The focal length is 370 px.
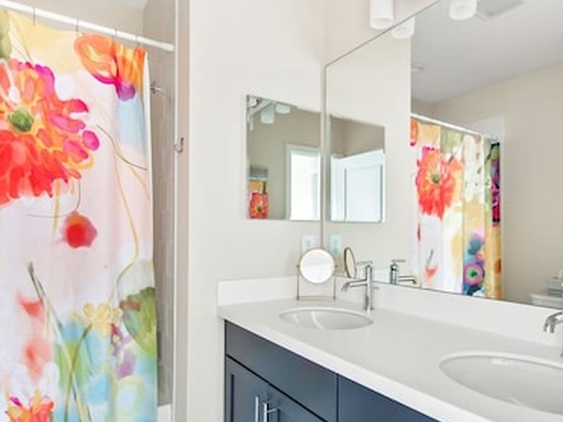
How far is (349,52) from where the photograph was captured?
180 cm

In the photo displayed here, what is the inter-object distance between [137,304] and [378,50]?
1507 mm

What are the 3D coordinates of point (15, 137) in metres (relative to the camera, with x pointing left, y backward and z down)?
(0.92, -1.43, -0.25)

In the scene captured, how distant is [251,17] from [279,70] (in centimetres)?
25

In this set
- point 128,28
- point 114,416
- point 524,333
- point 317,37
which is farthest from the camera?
point 128,28

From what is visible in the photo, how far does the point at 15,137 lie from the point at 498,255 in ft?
5.61

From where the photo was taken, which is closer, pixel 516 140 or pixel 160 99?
pixel 516 140

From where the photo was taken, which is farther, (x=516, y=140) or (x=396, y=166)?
(x=396, y=166)

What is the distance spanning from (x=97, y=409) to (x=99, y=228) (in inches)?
27.9

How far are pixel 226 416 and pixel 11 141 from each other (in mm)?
1315

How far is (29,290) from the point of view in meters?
1.43

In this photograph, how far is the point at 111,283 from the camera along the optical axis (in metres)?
1.55

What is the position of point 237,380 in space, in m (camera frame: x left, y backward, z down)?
(0.16, -1.46, 0.67)

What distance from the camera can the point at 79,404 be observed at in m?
1.48

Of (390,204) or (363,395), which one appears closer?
(363,395)

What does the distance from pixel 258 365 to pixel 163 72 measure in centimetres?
145

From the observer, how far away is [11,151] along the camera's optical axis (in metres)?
1.42

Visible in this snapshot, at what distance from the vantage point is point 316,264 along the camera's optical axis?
1751 millimetres

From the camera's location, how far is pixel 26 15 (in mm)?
1591

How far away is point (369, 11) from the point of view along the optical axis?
65.3 inches

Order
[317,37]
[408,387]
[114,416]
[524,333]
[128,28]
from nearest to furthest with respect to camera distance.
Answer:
1. [408,387]
2. [524,333]
3. [114,416]
4. [317,37]
5. [128,28]

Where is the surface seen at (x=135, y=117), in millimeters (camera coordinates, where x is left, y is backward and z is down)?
(585, -1629, -380)

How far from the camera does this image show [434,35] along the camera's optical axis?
4.57 ft
